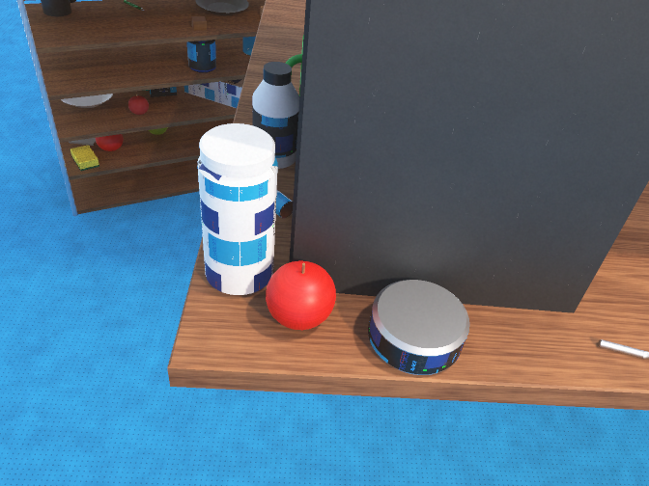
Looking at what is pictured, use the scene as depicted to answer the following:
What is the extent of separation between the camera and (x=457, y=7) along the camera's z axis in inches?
14.39

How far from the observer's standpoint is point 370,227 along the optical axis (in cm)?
49.2

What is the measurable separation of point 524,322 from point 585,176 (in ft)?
0.523

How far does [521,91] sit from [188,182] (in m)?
1.842

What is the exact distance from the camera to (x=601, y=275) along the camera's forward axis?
599 mm

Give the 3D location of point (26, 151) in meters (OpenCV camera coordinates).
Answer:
(-1.078, -0.332, 2.204)

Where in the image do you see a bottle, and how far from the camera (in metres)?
(278, 110), 0.635 metres

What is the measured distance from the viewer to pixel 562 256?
50.6 cm

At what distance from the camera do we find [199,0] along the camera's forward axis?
74.97 inches

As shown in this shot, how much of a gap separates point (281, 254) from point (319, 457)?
0.973 meters

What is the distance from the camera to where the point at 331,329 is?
1.695ft

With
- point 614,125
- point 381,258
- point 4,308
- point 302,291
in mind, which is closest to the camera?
point 614,125

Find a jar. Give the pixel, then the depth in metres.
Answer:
[238, 206], 0.461 metres

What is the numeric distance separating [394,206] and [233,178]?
0.131m

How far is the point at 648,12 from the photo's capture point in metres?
0.360

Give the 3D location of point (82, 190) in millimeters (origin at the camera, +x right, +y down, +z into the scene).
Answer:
(-819, -179, 2049)

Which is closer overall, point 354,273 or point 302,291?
point 302,291

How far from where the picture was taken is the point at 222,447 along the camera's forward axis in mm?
1413

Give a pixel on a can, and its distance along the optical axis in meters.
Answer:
(417, 327), 0.480 meters

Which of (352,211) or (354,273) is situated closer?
(352,211)
